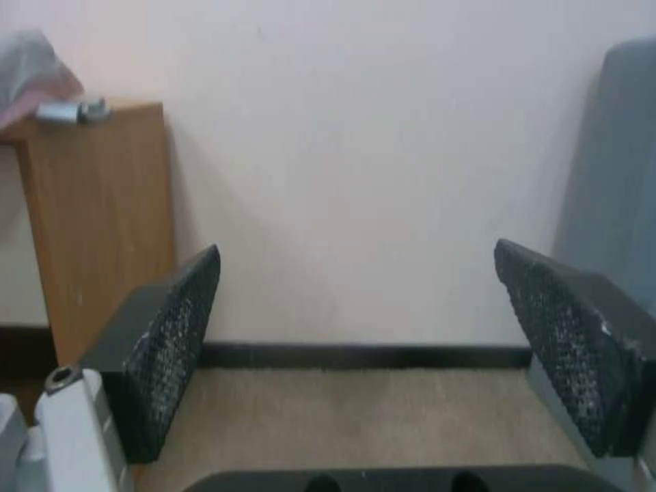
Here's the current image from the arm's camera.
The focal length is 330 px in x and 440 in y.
What's the distance to the spot at x=124, y=63 from the camera position? I need it in cm. Reply in plain English.
59.9 cm from the camera.
Where along the depth axis is the spot at x=639, y=73, counting from the camera? I need it in cm. Reply in plain English.
The spot at x=639, y=73 sits about 55.4 cm away.
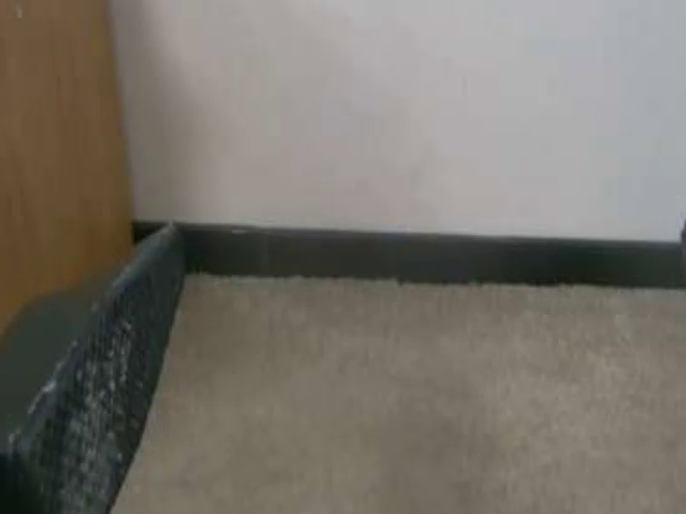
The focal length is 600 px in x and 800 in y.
What's the distance to the spot at x=299, y=416 from the camera position? I need it in cm. Reply in plain English.
62.1 cm from the camera.
Where along the depth axis is the spot at x=607, y=419, counting from the camera? I need it in cm. Reply in plain English.
The spot at x=607, y=419 sits about 62.5 cm away.
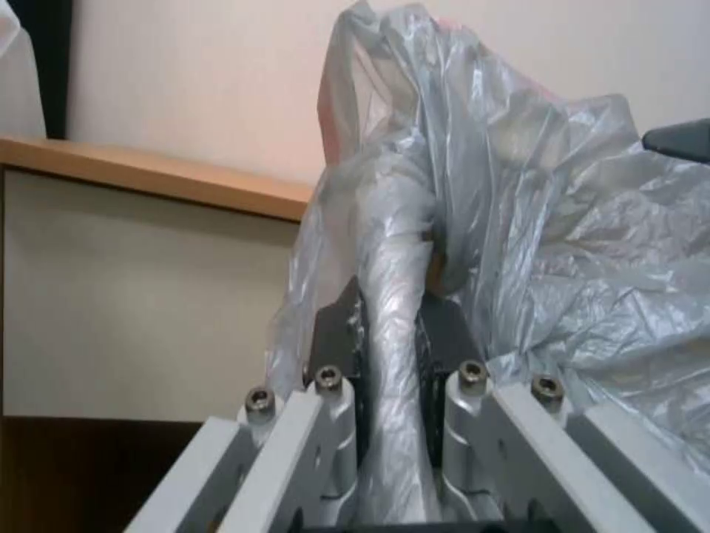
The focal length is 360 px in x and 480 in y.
What's the distance to the spot at x=78, y=296 from the camera position? I need it in cm. Reply in plain English.
29.1 cm from the camera.
Where along the depth axis is the spot at x=356, y=283, counting from the camera? I need it in cm. Reply in plain English.
The spot at x=356, y=283 sits about 13.4 cm away.
